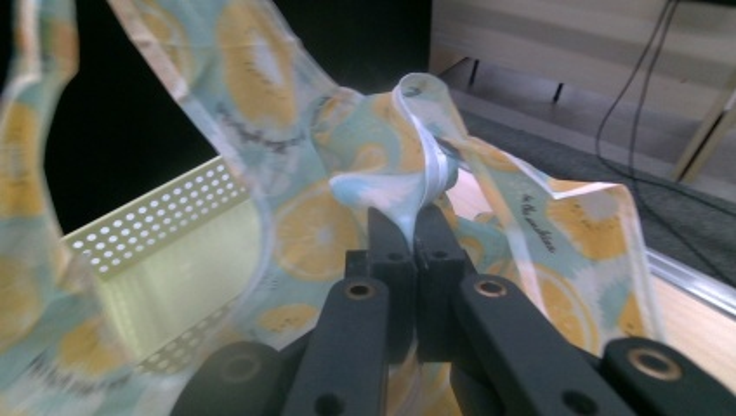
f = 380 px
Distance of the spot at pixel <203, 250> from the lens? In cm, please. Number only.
47.9
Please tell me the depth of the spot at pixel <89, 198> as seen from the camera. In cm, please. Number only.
73.7
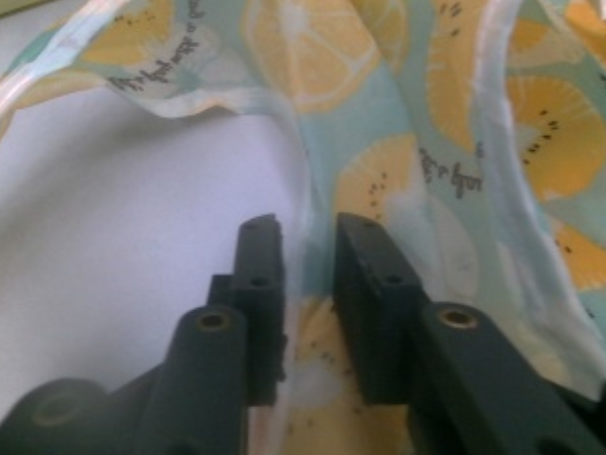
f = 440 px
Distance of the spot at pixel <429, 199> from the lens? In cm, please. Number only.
11.0
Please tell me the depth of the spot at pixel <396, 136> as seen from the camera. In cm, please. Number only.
11.9
